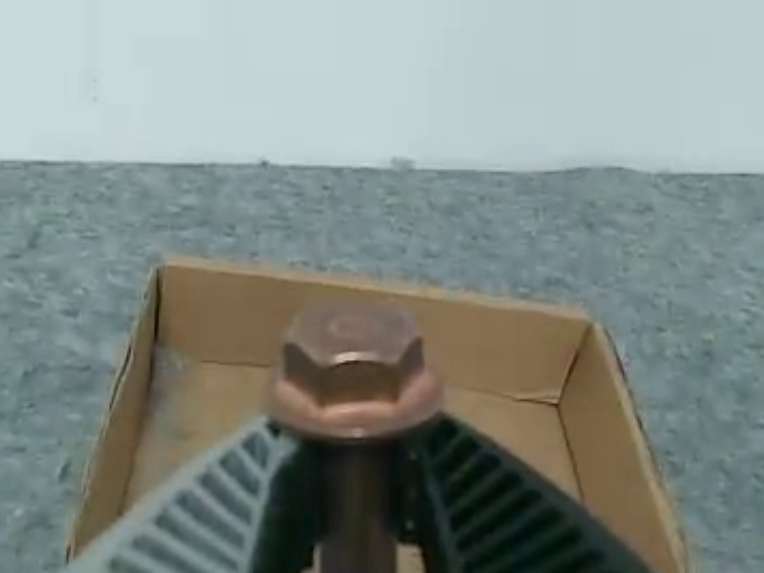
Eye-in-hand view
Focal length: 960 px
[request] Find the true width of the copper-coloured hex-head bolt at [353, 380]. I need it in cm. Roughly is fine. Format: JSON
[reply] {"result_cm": 2}
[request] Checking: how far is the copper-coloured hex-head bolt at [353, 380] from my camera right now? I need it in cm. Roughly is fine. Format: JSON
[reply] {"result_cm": 11}
